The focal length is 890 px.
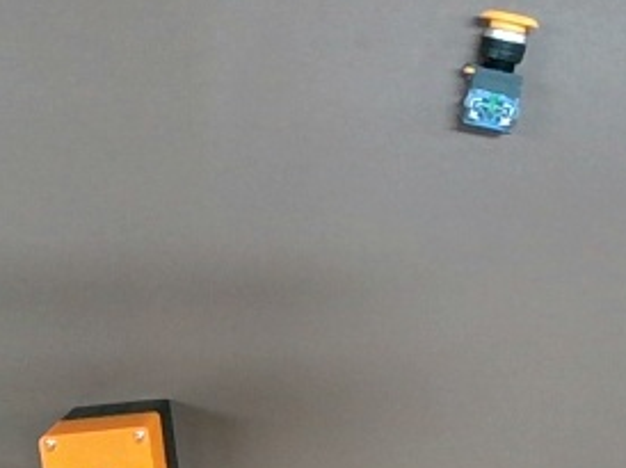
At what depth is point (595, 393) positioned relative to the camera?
0.616 meters

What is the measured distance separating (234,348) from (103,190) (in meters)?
0.142

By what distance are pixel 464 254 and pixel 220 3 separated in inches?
9.45

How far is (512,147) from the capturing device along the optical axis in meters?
0.599

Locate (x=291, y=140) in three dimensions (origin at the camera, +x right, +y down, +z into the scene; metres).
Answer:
(-0.014, -0.065, 0.610)

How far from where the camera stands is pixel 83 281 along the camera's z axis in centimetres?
63.1

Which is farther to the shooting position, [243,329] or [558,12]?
[243,329]

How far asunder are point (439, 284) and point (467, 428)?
0.106 m

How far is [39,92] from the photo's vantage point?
0.618m

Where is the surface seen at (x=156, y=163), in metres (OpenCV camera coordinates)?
(-0.107, -0.049, 0.618)

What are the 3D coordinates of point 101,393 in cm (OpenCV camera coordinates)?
(-14.9, 11.3, 64.0)

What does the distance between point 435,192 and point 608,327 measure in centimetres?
15.5

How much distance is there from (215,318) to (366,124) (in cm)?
17.2

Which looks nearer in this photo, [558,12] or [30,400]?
[558,12]

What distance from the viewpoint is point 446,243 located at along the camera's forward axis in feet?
2.003

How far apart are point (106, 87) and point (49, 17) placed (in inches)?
2.42

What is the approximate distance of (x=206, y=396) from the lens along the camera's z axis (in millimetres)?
635

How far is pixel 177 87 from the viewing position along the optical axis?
61.1 centimetres

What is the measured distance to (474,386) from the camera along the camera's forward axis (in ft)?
2.040

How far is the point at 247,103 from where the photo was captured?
60.9 cm
